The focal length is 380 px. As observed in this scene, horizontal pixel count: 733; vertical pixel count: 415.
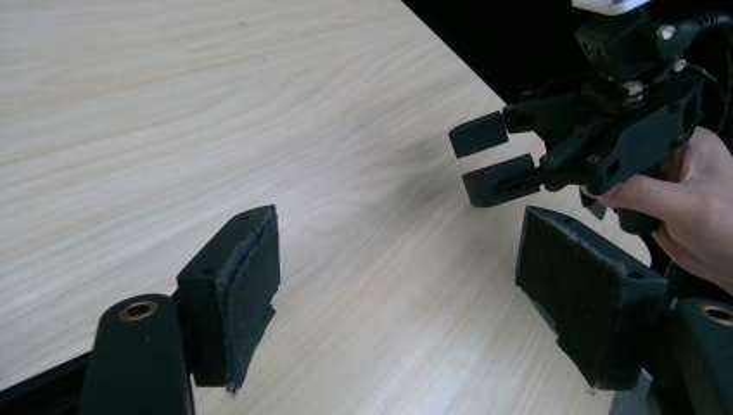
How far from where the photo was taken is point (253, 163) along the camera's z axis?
0.265 meters

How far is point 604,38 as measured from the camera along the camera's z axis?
0.205 metres

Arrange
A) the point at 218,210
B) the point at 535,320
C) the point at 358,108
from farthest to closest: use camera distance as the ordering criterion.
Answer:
the point at 358,108, the point at 535,320, the point at 218,210

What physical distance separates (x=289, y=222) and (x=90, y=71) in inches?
6.59

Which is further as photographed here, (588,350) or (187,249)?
(187,249)

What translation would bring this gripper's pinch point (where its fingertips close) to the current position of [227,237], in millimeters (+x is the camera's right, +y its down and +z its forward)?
(-39, -1, -33)

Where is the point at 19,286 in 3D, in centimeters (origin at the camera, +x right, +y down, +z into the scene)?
(-16.4, 3.7, 17.6)

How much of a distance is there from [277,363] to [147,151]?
15.5cm

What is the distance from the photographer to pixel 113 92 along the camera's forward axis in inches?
9.79

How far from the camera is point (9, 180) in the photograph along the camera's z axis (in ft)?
0.646

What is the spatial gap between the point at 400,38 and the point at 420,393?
37.7cm

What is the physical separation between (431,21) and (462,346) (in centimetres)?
44.7

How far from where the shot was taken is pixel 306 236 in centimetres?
25.3

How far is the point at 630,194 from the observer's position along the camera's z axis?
0.208 meters

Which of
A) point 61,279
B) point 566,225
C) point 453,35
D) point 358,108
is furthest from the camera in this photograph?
point 453,35

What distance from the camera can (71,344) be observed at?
0.173 m

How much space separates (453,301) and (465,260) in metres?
0.041

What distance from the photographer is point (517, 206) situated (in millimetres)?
366

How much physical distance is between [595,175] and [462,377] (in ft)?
0.496

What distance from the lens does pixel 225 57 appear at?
30.8cm

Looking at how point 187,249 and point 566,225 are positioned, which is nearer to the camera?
point 566,225

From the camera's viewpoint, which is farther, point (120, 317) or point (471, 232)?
point (471, 232)

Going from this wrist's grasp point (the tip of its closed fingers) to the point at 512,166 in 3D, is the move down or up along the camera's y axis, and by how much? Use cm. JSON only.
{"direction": "up", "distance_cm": 3.1}

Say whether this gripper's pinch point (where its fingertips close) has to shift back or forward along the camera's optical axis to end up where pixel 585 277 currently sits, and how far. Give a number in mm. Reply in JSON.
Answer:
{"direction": "back", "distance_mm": 38}

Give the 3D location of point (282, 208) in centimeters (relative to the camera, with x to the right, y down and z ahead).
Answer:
(-5.7, 0.0, 25.7)

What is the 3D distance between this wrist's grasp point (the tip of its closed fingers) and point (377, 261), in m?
0.156

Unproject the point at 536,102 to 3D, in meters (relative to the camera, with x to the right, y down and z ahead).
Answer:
(0.118, -0.073, 0.260)
